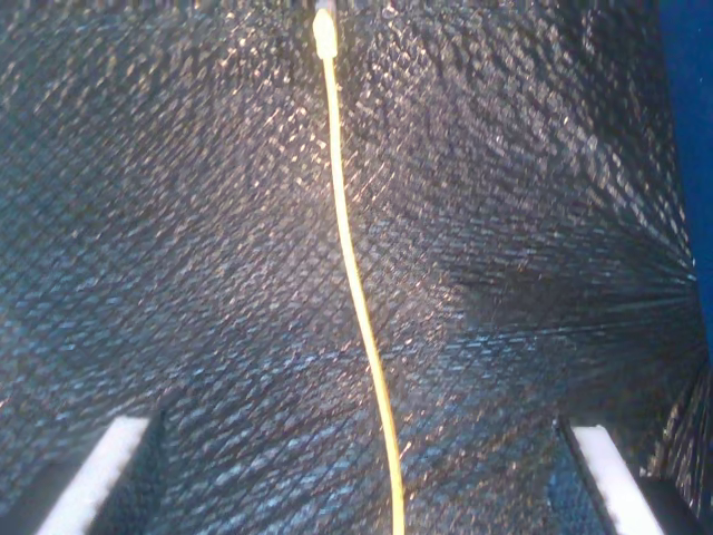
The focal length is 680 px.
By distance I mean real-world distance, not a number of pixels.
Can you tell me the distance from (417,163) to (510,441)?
0.176m

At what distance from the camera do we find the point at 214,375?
386mm

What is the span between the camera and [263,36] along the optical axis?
42.9cm

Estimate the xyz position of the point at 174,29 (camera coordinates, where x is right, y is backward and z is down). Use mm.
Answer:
(-118, -424, -146)

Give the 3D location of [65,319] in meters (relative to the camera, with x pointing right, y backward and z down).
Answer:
(-0.170, -0.389, 0.031)

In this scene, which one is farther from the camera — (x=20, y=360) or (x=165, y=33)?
(x=165, y=33)

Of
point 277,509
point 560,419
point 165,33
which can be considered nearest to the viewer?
point 277,509

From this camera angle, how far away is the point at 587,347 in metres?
0.408

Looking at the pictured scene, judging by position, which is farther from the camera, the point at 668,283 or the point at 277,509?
the point at 668,283

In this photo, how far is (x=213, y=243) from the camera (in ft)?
1.324

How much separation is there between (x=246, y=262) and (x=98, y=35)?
16.9 centimetres

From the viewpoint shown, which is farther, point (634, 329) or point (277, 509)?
point (634, 329)

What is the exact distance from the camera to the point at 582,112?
0.438m

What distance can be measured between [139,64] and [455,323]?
249mm

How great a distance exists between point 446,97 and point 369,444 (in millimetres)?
219

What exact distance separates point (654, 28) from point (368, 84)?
0.657ft

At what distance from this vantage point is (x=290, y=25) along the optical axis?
0.432m

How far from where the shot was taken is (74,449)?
37.2 centimetres

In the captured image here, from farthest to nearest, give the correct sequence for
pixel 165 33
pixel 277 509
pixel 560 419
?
pixel 165 33 → pixel 560 419 → pixel 277 509

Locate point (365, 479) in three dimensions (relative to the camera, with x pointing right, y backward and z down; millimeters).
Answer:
(1, -378, 119)

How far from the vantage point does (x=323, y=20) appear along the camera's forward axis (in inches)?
16.60

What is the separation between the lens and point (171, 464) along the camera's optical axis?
369 mm

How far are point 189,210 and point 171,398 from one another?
0.110 m
